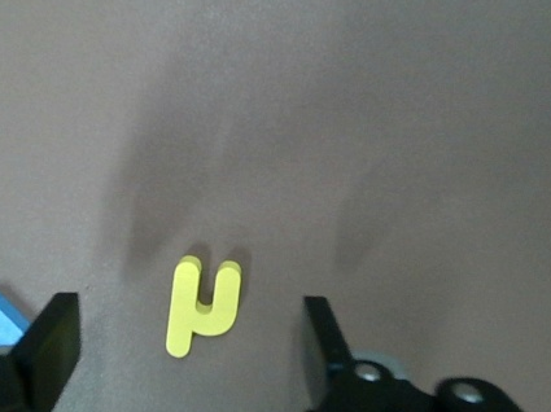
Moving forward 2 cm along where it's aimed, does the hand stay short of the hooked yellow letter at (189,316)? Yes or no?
no

